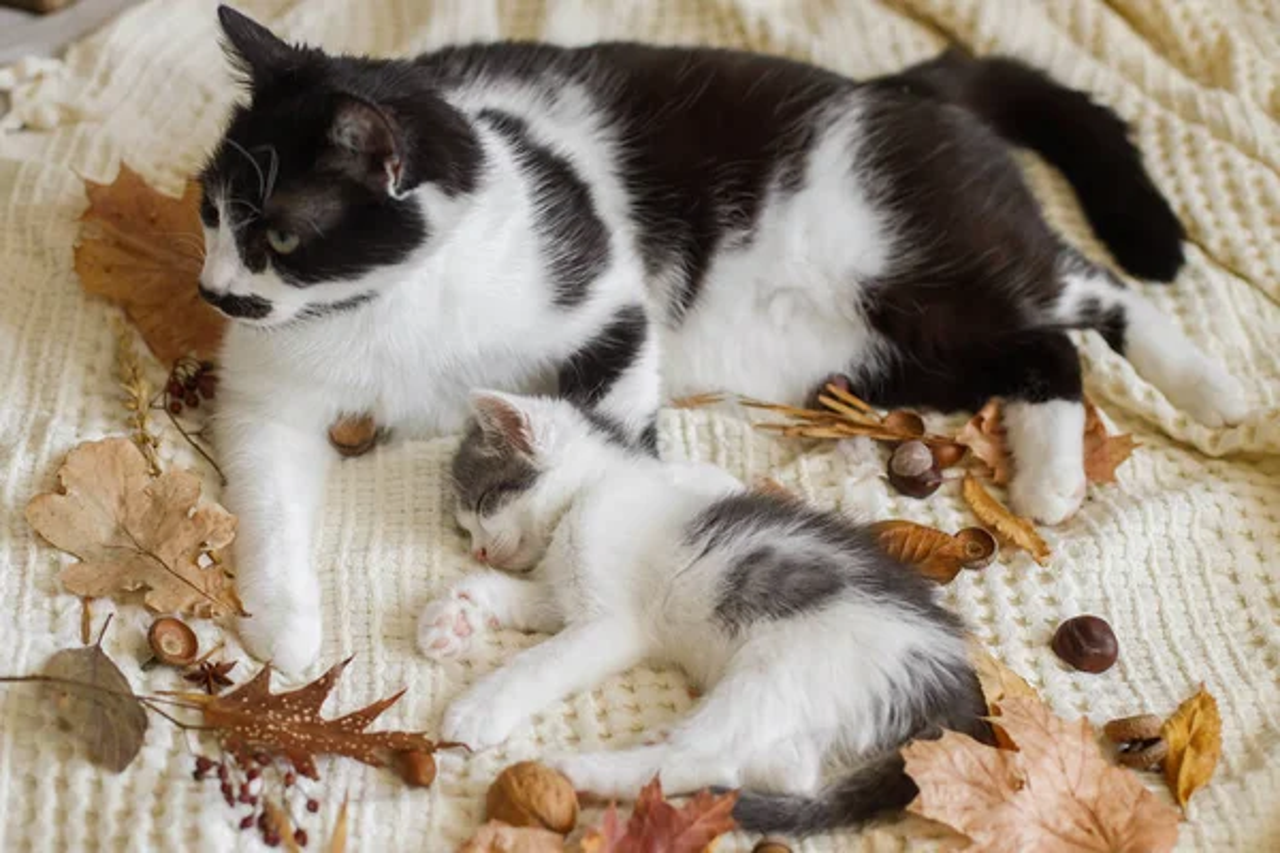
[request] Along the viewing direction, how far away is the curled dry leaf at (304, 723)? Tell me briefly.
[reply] Its depth is about 762 millimeters.
